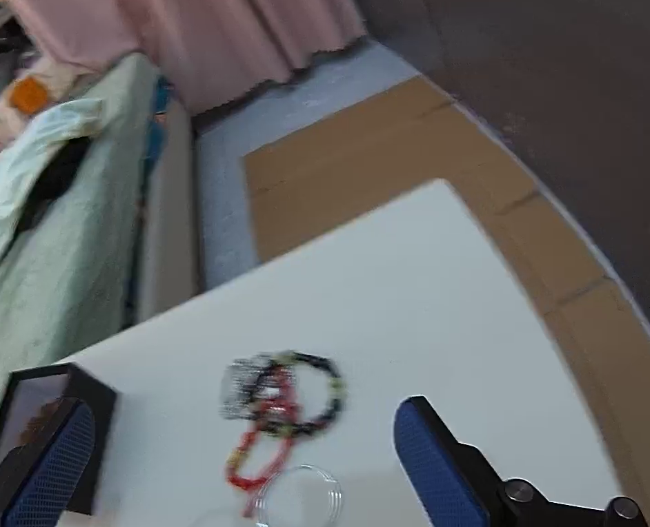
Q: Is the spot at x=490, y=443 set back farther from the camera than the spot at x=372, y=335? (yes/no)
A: No
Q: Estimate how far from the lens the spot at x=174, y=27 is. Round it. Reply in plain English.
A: Estimated at 50 in.
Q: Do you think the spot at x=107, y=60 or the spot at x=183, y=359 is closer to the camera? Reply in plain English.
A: The spot at x=183, y=359 is nearer.
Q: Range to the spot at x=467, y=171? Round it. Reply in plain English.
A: I'd say 37 in.
